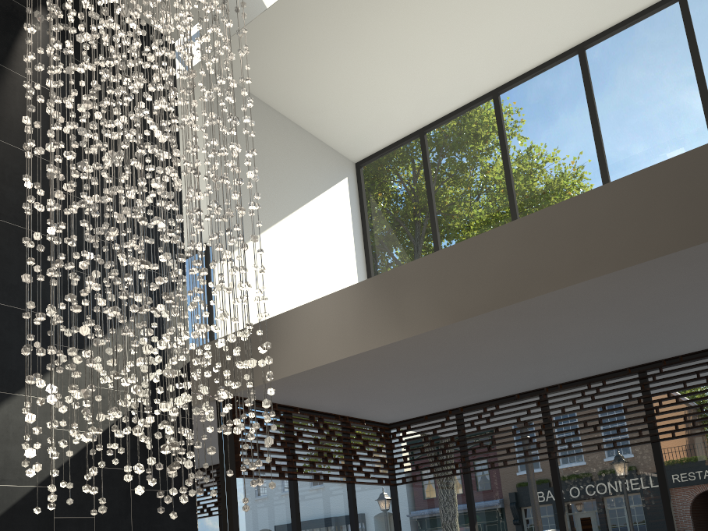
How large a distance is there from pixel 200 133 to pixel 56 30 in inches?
91.8

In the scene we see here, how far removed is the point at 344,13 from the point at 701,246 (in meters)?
3.89

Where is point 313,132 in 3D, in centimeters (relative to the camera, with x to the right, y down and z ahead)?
(-44, -137, 772)

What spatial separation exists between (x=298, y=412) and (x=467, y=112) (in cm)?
371

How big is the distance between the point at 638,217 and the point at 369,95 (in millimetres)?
4065

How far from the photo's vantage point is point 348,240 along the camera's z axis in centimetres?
764

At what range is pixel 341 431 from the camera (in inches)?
245

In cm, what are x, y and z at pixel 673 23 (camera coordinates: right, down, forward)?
(274, -201, 648)

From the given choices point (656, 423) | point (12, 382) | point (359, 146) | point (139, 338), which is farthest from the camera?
point (359, 146)

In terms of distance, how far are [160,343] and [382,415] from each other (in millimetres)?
3822

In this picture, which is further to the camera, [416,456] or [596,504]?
[416,456]

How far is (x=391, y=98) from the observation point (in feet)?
24.1

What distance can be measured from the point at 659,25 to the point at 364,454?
15.3 ft

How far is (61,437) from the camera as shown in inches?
161

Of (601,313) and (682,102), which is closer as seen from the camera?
(601,313)

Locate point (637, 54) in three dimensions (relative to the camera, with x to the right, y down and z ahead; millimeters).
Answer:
(2504, -1804, 6595)

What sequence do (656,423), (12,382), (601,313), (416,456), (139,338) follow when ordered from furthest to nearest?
1. (416,456)
2. (656,423)
3. (601,313)
4. (12,382)
5. (139,338)

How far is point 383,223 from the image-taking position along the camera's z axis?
7836 mm

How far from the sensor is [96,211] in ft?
11.4

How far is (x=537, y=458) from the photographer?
5932 millimetres

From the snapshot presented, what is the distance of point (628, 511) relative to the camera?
533 cm

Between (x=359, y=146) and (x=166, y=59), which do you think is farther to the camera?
(x=359, y=146)

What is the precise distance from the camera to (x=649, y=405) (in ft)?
18.0
